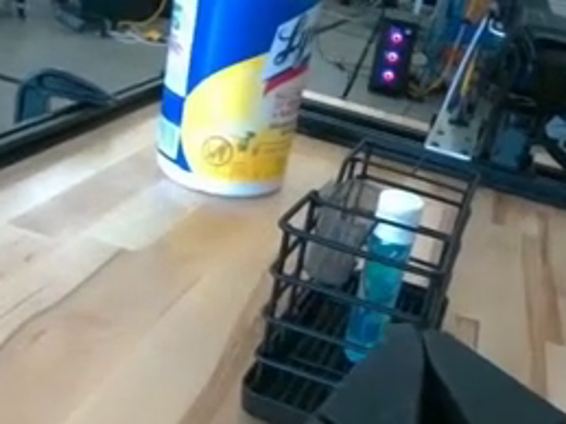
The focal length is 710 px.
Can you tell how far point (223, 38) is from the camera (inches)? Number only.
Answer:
20.6
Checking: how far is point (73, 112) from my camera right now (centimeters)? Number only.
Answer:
64.9
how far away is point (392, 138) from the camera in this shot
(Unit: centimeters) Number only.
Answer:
73.4
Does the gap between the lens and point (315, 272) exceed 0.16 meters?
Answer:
yes
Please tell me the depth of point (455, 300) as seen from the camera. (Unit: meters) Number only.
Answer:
0.482
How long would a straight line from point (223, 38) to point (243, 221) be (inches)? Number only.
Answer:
5.3
